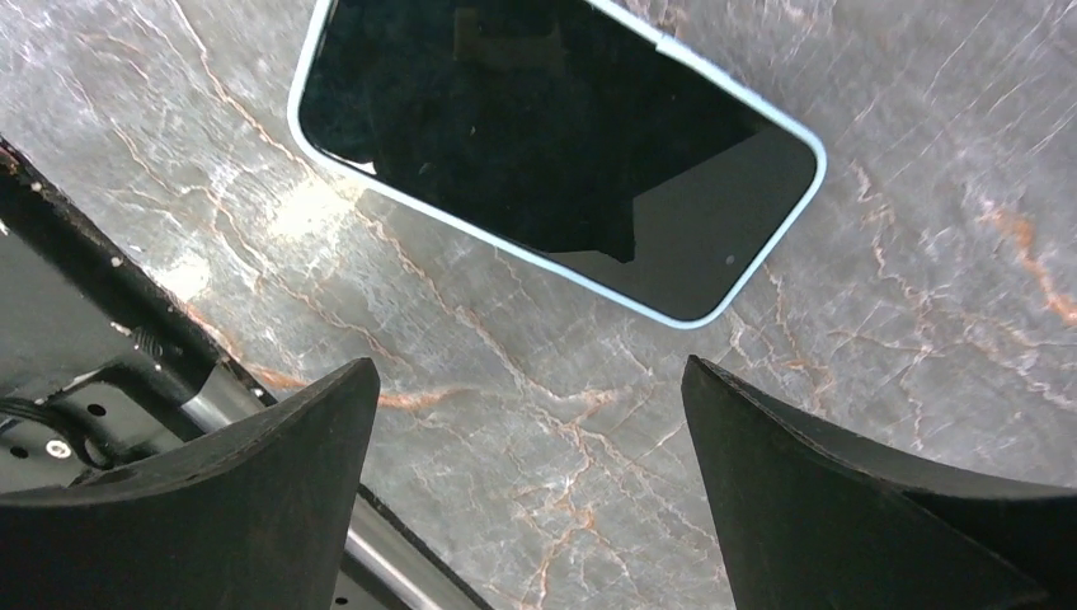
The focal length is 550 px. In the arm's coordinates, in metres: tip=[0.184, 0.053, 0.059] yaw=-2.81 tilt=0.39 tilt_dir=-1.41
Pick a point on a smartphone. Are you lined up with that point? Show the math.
Smartphone: at (528, 115)
Where the gripper would land: (519, 285)
Error right in the picture ≈ 0.003 m
Error up in the picture ≈ 0.059 m
Picture right, in the arm's axes = (cos(yaw), sin(yaw)) = (cos(-2.81), sin(-2.81)) = (-0.946, -0.326)
Picture up, in the arm's axes = (-sin(yaw), cos(yaw)) = (0.326, -0.946)
Move = error right · picture right + error up · picture up = 0.003 · (-0.946, -0.326) + 0.059 · (0.326, -0.946) = (0.016, -0.057) m
New position = tip + move = (0.184, 0.053) + (0.016, -0.057) = (0.200, -0.004) m
Distance to move = √(0.016² + (-0.057)²) = 0.059 m
Lined up (within 0.02 m)? 0.059 ≥ 0.02, so no
